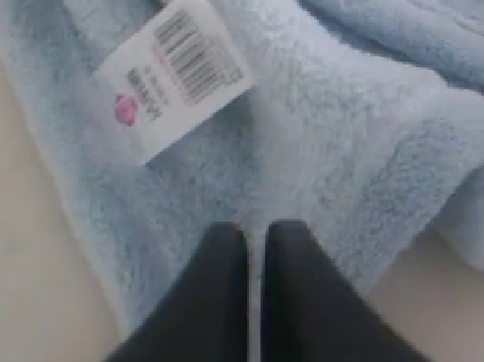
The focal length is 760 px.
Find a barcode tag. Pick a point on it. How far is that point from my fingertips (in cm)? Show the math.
Where the fingertips would meet: pixel (264, 313), depth ≈ 12.0 cm
Barcode tag: pixel (171, 75), depth ≈ 21.0 cm
Forward = object depth - fingertip depth = 21.0 - 12.0 = 9.0 cm
Right of the fingertips ≈ -2.4 cm
Down from the fingertips ≈ -4.1 cm
Straight-line distance = sqrt(forward^2 + right^2 + down^2) = sqrt(9.0^2 + (-2.4)^2 + (-4.1)^2) = 10.2 cm
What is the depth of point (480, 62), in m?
0.236
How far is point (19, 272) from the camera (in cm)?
18.8
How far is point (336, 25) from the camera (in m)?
0.231
